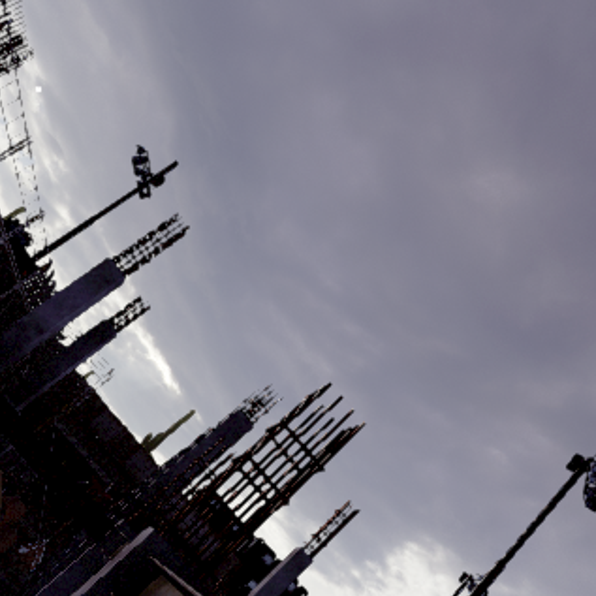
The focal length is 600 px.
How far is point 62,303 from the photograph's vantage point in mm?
14277

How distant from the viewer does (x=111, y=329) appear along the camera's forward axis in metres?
19.4

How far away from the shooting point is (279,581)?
18365 millimetres

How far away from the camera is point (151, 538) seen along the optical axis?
4077 millimetres

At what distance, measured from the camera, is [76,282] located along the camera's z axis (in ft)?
47.7

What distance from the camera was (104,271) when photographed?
14.9 metres

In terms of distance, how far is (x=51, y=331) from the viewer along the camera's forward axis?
561 inches
